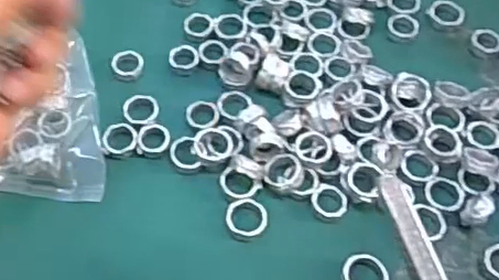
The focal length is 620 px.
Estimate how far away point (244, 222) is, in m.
0.350
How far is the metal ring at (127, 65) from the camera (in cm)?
42.1
